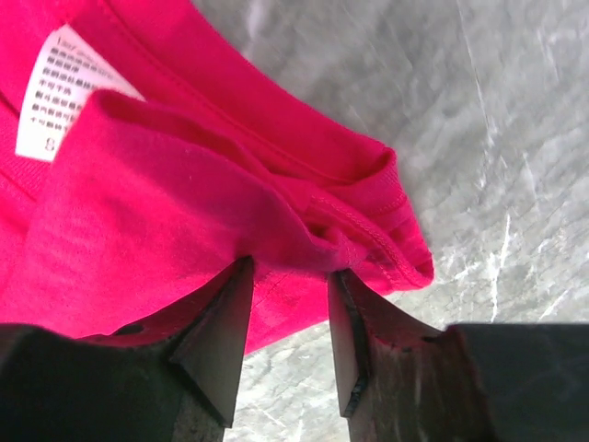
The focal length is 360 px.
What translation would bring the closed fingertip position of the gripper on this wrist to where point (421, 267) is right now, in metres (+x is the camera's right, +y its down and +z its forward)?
(0.057, 0.002, 0.007)

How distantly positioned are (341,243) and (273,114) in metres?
0.055

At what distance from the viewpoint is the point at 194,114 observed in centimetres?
11.1

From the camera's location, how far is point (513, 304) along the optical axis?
0.187m

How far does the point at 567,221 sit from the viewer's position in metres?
0.153

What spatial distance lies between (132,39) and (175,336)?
80 mm

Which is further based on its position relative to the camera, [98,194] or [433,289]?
[433,289]

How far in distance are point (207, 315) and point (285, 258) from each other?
5.9 centimetres

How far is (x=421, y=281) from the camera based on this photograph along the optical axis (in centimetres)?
15.7

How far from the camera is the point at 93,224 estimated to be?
0.429 feet

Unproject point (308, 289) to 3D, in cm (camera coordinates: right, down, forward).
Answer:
(0.3, 3.1, 15.9)

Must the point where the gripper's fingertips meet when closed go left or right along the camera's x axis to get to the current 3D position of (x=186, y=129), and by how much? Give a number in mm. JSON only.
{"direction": "left", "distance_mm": 31}

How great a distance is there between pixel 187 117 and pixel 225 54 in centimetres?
2.2

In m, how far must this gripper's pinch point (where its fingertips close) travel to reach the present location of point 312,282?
0.014

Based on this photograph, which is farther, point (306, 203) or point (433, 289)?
point (433, 289)

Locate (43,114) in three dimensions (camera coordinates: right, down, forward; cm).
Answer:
(-7.7, -3.1, 10.7)

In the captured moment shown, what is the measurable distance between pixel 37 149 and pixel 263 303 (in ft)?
0.338

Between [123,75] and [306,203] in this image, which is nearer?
[123,75]

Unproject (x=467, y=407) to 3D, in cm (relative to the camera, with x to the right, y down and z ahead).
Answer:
(1.4, 1.6, 3.1)

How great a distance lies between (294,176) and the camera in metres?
0.125

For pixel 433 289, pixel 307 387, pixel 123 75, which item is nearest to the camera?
pixel 123 75

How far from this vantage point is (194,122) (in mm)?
111

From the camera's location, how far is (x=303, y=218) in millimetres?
133

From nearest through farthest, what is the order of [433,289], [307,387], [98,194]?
[98,194], [433,289], [307,387]

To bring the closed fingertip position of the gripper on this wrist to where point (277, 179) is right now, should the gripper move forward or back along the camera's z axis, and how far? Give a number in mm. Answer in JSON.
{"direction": "back", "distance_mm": 26}

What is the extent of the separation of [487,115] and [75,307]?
181 millimetres

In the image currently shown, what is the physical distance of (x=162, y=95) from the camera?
0.107 m
